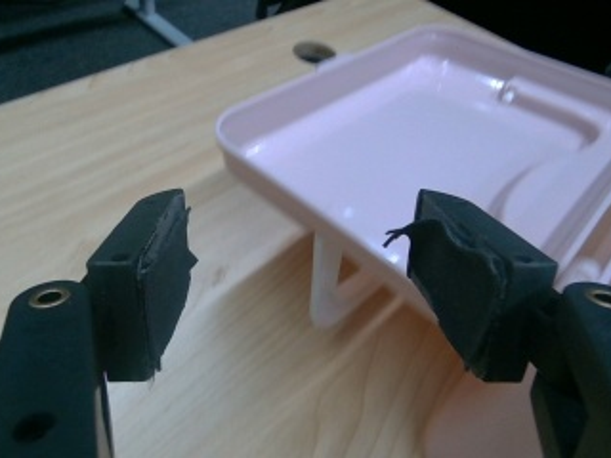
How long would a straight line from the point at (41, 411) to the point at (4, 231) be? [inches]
~10.3 inches
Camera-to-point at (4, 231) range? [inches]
~9.9 inches
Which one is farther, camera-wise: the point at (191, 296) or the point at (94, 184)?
the point at (94, 184)
